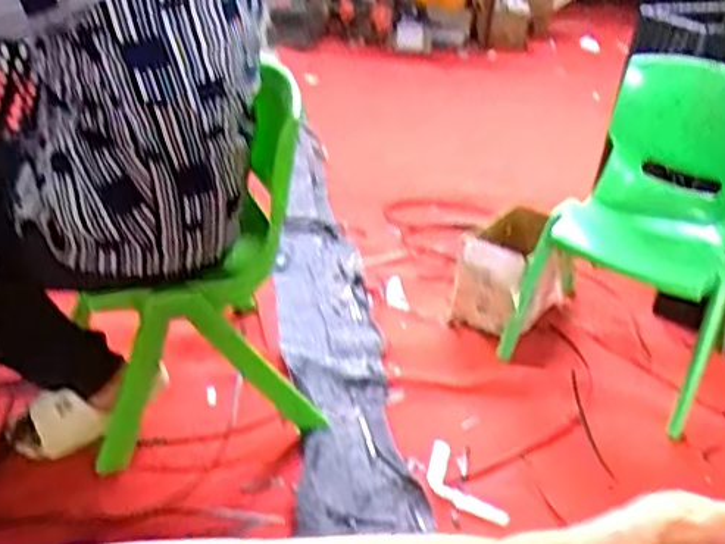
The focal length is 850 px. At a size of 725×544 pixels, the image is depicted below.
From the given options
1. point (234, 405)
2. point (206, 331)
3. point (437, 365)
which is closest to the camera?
point (206, 331)

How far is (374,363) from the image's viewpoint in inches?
57.00

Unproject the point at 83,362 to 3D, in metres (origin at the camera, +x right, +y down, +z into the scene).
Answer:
(-0.380, 0.123, 1.184)

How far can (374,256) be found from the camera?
5.894ft

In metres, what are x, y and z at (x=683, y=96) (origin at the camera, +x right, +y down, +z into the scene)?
(0.551, -0.302, 1.441)

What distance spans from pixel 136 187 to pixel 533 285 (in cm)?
76.9

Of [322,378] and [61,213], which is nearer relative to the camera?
[61,213]

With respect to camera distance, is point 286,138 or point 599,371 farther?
point 599,371

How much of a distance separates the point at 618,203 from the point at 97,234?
2.966ft

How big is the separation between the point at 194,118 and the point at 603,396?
0.834 meters

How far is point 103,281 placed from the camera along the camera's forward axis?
109.3cm

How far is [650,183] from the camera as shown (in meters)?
1.541

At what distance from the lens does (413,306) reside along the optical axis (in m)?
1.648

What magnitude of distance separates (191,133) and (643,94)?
2.581 feet

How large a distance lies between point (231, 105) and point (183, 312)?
0.918 ft

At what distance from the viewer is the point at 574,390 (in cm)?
142.4

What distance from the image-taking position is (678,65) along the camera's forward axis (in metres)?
1.413

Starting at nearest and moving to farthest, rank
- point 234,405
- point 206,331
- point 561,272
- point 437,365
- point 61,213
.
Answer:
point 61,213, point 206,331, point 234,405, point 437,365, point 561,272

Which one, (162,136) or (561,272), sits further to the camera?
(561,272)

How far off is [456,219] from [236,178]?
83.9 centimetres

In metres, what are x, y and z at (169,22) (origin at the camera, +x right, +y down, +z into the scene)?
(-0.237, -0.307, 1.066)

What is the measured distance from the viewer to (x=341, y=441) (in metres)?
1.287

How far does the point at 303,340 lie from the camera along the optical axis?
56.47 inches
